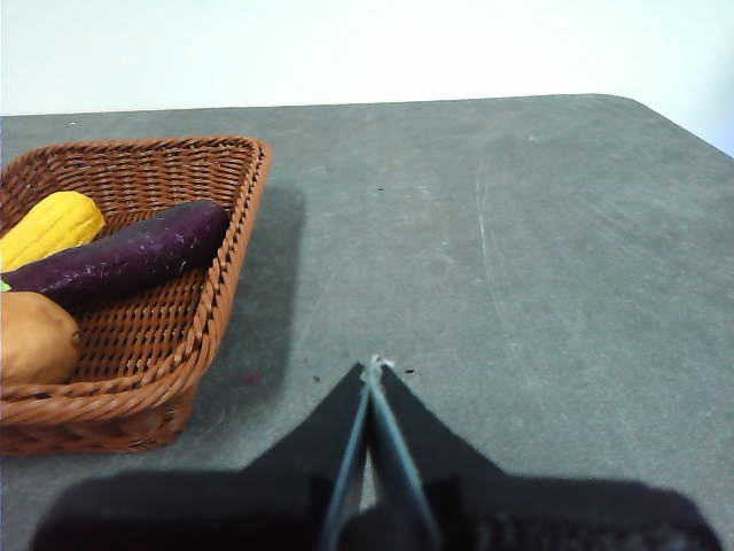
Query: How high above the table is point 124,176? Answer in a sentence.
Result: Its height is 4.5 cm.
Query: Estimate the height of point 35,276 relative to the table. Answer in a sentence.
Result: It's 5.8 cm up.
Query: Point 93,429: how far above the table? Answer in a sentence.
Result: It's 3.5 cm up.
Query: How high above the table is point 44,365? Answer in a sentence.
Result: It's 4.9 cm up.
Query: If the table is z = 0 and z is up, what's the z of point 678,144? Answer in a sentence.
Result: Its height is 0.0 cm.
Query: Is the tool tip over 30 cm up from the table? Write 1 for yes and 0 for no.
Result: 0
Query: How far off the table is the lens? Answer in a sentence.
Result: It's 21.6 cm up.
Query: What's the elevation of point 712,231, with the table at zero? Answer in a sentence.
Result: Its height is 0.0 cm.
